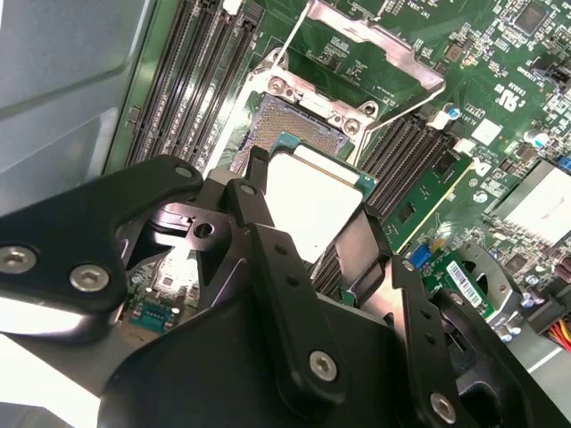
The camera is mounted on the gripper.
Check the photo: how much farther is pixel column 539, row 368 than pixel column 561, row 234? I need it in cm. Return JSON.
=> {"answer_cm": 4.1}
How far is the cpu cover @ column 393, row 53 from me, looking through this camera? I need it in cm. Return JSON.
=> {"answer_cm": 12.7}
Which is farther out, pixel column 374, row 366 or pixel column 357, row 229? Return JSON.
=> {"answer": "pixel column 357, row 229"}
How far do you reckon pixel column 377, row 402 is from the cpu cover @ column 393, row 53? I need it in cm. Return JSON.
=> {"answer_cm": 11.3}
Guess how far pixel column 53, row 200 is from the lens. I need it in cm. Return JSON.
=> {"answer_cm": 7.6}
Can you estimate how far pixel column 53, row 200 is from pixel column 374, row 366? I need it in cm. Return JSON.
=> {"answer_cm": 8.1}
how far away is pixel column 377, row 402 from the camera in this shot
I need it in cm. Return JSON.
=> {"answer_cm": 7.2}
